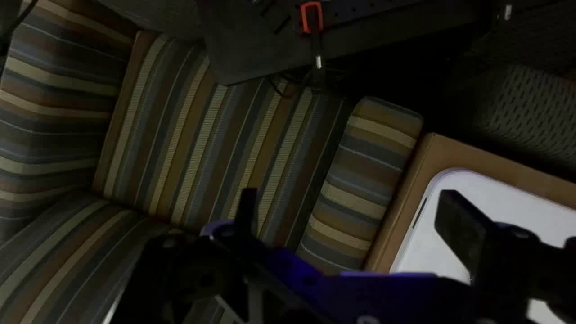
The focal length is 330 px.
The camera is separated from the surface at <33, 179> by 76.4 centimeters.
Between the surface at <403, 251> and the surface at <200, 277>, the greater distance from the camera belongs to the surface at <403, 251>.
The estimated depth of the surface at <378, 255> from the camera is 59.8 centimeters.
